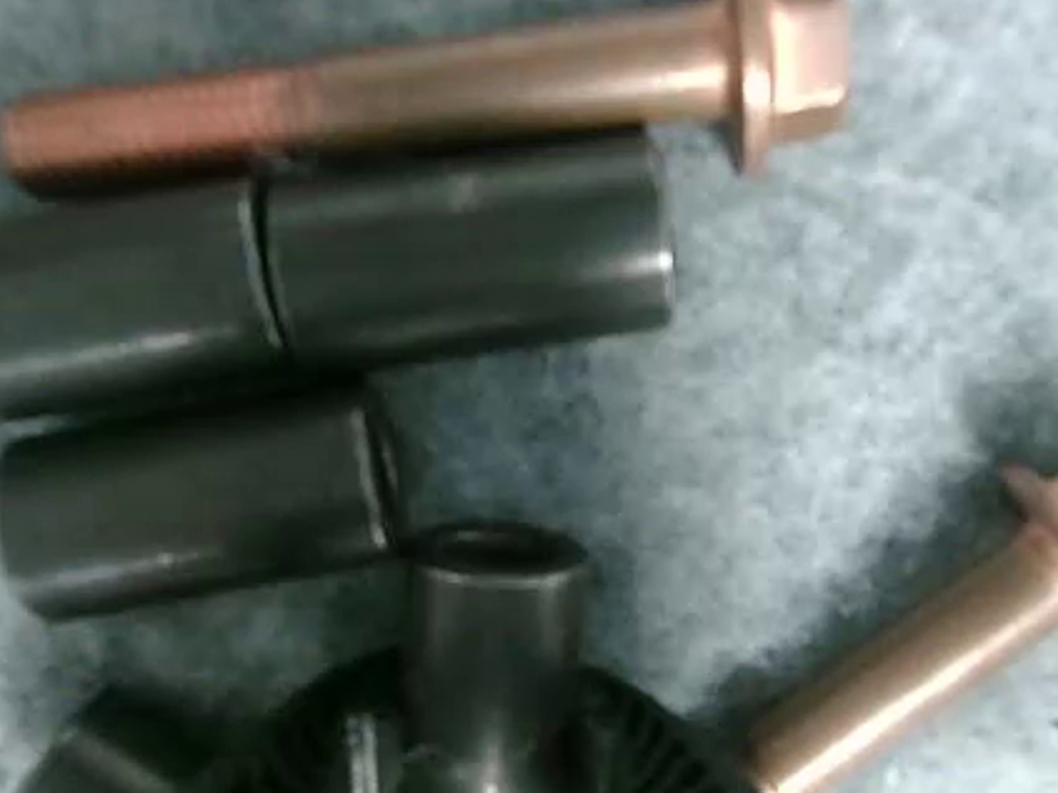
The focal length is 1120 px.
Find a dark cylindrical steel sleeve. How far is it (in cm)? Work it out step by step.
Position in the image: (181, 506)
Edge pixels: (1, 534), (392, 475)
Span in pixels = sqrt((392 - 1)**2 + (534 - 475)**2) = 395 px
Real span ~ 3.4 cm
Distance from the camera = focal length * real span / span in pixels = 1120 * 3.4 / 395 = 9.6 cm
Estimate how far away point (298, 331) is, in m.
0.09
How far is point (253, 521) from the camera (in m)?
0.10
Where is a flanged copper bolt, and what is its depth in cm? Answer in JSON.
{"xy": [754, 56], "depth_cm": 8.9}
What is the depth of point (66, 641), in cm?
11.4
